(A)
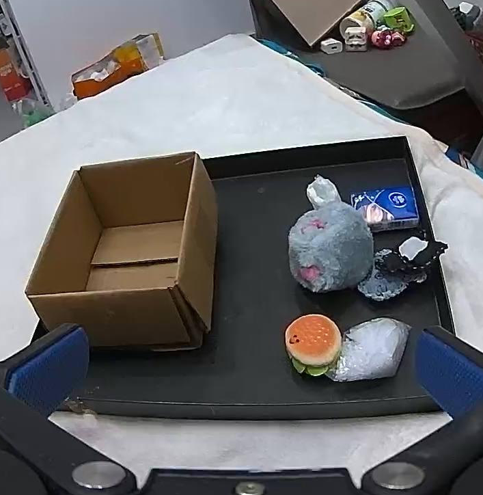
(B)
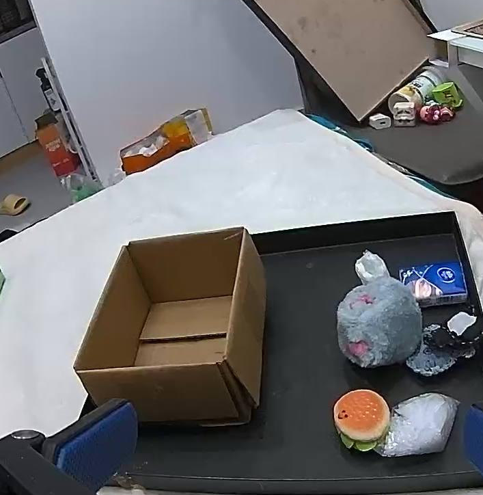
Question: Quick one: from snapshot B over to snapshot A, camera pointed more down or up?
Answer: down

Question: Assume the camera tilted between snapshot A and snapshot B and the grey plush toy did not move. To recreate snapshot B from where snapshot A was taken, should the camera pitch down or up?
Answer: up

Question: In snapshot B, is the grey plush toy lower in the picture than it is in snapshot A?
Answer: yes

